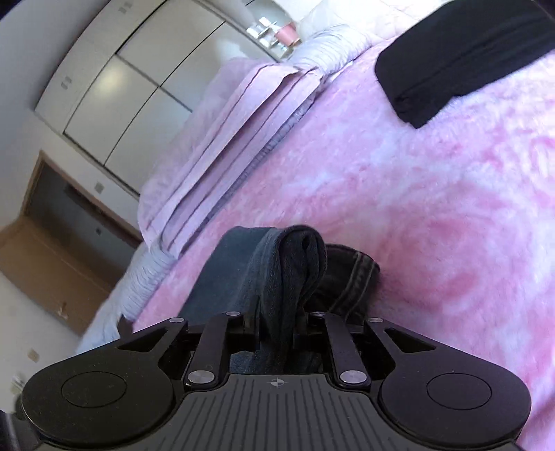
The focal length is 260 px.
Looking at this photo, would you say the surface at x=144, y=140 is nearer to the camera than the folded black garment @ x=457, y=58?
No.

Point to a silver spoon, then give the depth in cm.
Not in this picture.

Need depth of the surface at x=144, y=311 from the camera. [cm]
86.3

